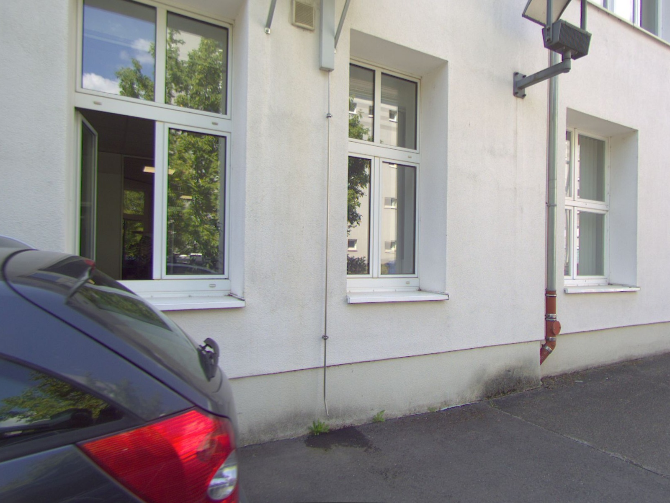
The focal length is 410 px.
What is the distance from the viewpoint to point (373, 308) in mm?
3696

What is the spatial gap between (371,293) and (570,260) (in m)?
4.08

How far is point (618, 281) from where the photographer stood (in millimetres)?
6251

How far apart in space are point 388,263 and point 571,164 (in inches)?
136

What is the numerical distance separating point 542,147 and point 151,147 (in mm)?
4419

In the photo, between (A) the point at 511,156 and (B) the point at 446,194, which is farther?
(A) the point at 511,156

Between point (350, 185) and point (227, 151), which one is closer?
point (227, 151)

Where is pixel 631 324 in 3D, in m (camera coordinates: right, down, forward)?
(4.52, 1.07, 6.20)

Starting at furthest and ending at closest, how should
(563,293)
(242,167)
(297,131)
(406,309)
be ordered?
(563,293) → (406,309) → (297,131) → (242,167)

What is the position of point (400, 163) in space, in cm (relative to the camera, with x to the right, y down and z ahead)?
(74, -94, 458)

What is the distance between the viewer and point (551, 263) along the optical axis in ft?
17.0

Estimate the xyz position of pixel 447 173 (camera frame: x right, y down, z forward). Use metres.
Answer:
(1.14, -0.75, 4.14)

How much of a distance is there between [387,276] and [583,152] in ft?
15.2

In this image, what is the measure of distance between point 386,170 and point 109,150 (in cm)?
519

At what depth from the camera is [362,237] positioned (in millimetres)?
4100

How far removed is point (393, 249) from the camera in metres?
4.97

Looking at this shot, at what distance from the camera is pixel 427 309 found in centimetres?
401

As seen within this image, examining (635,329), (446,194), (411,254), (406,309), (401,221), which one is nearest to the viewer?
(406,309)

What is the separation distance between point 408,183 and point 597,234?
12.8ft

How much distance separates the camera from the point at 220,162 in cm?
347

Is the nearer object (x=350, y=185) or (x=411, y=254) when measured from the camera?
(x=411, y=254)

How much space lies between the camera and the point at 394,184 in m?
4.96

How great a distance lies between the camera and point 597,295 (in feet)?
18.7
